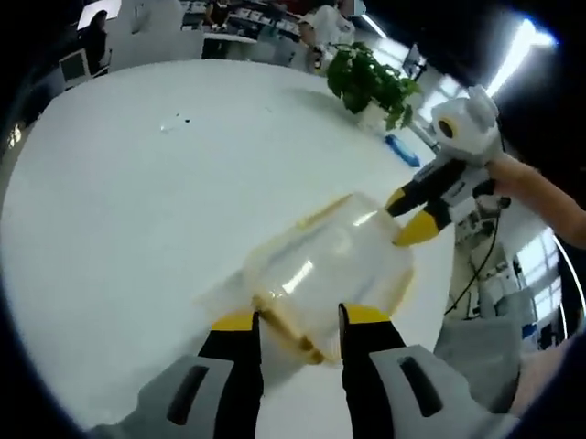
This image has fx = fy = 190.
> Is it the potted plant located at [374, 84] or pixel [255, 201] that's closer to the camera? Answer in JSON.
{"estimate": "pixel [255, 201]"}
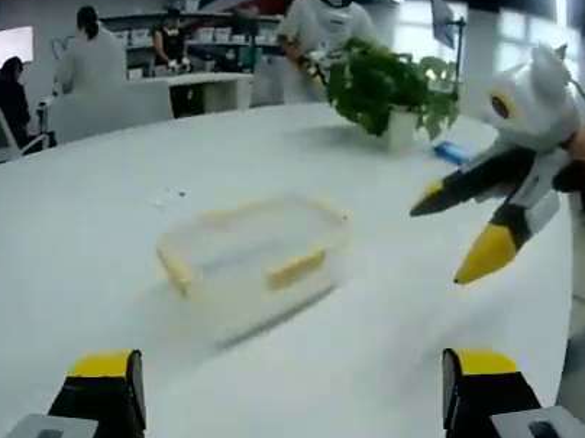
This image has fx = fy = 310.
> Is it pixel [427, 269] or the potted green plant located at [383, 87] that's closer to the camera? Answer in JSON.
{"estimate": "pixel [427, 269]"}
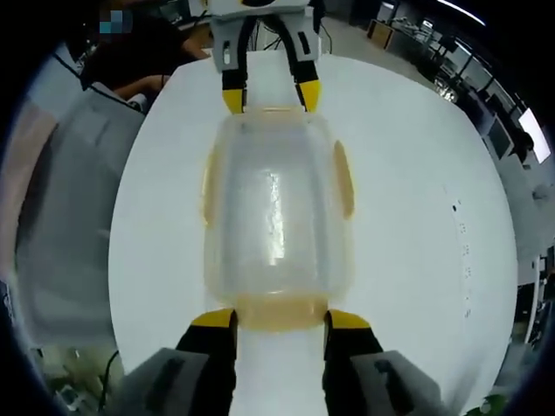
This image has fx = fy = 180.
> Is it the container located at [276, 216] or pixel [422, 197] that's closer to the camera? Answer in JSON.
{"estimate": "container located at [276, 216]"}
